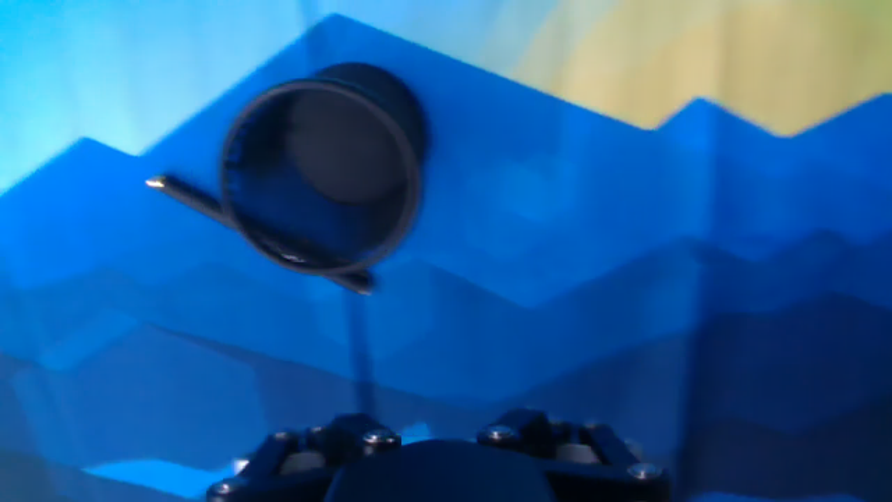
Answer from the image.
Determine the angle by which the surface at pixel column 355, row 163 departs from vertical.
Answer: 89°
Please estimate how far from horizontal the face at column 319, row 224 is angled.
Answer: 88°
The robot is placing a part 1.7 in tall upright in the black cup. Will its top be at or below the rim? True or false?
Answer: True
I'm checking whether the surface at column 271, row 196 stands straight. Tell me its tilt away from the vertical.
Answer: 1°
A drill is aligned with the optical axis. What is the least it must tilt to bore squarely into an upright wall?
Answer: 68°
